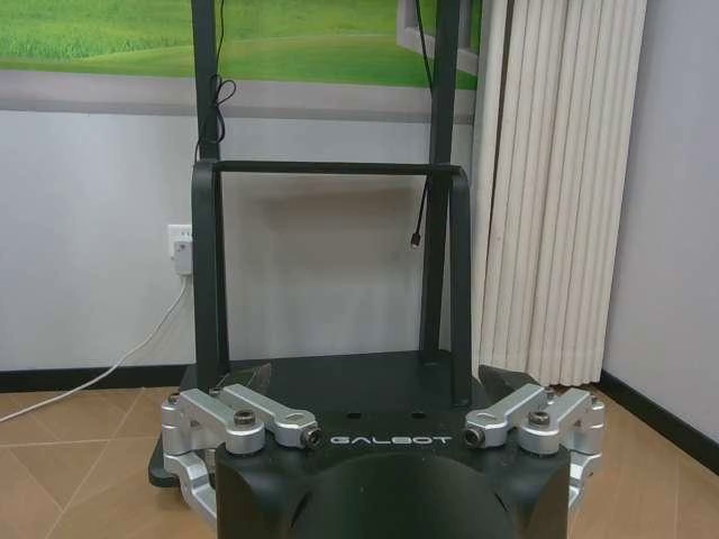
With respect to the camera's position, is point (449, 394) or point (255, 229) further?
point (255, 229)

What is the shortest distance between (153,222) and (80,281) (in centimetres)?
23.6

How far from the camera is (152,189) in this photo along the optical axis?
1.061 meters

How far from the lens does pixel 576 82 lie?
1002mm

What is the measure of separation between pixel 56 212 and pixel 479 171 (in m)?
1.013

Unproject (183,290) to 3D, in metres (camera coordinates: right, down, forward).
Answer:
(-0.437, 0.046, 1.126)

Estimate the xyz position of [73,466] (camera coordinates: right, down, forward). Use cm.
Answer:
(-55.5, 38.5, 86.2)

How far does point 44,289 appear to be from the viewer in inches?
42.51

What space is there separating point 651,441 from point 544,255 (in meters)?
0.485

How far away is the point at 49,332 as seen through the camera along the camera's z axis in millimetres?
1106

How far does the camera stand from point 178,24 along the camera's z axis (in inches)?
38.85

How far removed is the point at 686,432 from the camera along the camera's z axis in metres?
0.956

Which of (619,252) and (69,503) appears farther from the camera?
(619,252)

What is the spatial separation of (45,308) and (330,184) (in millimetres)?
778

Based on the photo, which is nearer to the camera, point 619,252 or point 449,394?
point 449,394

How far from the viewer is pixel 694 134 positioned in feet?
3.027

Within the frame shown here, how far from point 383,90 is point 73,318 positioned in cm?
96.7

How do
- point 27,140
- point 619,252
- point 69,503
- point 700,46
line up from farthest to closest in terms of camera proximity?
1. point 619,252
2. point 27,140
3. point 700,46
4. point 69,503

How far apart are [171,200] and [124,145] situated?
161 mm

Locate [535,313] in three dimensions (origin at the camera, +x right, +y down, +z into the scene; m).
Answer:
(0.466, 0.107, 1.129)

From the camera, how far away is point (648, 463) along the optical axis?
0.923 meters

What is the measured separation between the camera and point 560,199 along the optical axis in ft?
3.495

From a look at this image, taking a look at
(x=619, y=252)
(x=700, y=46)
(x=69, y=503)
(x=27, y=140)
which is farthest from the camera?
(x=619, y=252)
